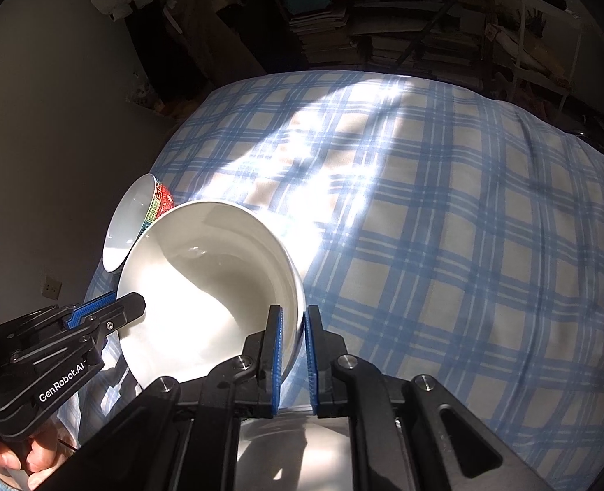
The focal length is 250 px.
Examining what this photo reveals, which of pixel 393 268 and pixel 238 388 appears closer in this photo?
pixel 238 388

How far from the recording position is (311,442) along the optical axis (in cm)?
12.7

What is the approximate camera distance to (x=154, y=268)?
171 mm

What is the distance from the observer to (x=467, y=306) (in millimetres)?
141

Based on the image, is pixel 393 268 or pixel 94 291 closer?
pixel 393 268

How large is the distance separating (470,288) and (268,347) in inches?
5.52

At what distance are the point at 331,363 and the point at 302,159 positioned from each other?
0.196 metres

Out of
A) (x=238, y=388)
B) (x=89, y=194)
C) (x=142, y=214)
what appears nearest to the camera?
(x=238, y=388)

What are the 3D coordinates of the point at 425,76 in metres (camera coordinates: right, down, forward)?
(0.435, -0.585, 0.660)

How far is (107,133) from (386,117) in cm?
107.1

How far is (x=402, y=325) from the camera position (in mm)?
148

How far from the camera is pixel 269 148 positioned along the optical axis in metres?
0.254

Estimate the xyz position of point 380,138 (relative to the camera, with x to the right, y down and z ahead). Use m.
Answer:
(0.074, -0.100, 0.215)

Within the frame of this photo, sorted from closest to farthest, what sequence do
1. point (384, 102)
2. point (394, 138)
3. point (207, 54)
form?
point (394, 138), point (384, 102), point (207, 54)

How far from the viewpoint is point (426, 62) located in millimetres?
629

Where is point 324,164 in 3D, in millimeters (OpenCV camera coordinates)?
(21, -73, 223)

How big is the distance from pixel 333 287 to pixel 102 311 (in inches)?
6.25

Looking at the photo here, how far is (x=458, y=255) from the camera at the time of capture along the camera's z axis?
0.152 meters

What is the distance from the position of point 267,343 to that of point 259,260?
0.089m

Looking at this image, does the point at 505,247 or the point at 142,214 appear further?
the point at 142,214

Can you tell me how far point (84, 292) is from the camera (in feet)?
2.721

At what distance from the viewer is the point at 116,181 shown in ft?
2.829

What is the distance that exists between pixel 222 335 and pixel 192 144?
0.278 metres
